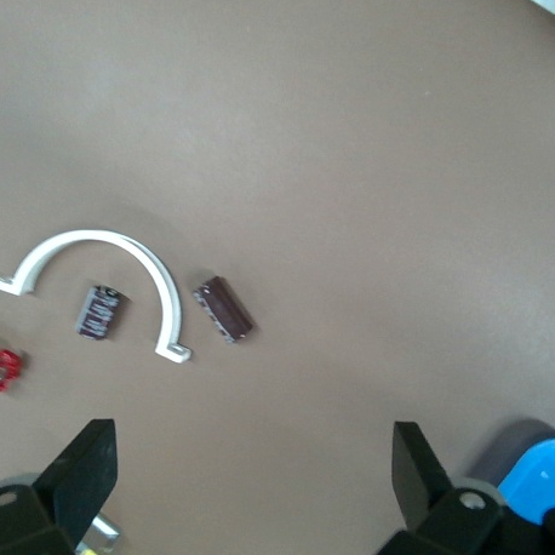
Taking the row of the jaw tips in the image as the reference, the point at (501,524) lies below it.
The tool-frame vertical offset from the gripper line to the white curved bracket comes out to 2 cm up.
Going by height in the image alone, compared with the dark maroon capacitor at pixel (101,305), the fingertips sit lower.
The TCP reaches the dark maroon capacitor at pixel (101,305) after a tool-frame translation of 16 cm to the left, 0 cm up and 28 cm forward.
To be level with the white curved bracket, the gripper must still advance 29 cm.
